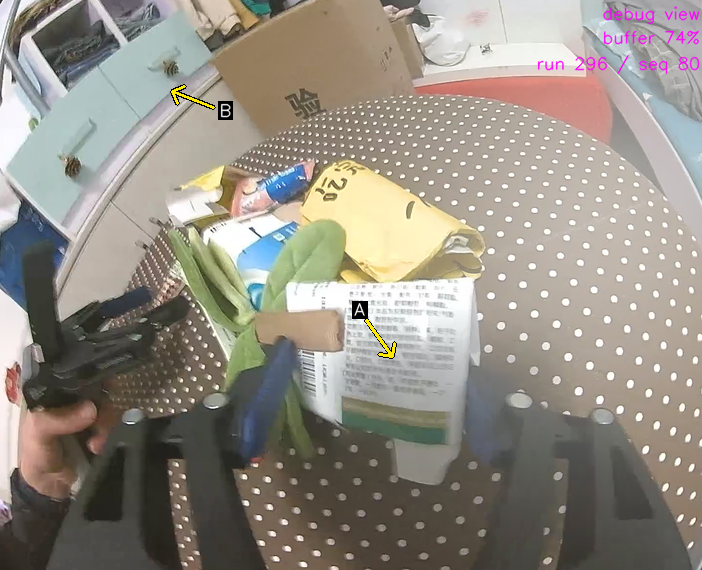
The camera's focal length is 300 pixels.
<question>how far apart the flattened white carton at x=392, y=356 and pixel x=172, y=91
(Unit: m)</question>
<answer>1.008 m.</answer>
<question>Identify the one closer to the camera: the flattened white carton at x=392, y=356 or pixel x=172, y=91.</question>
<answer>The flattened white carton at x=392, y=356.</answer>
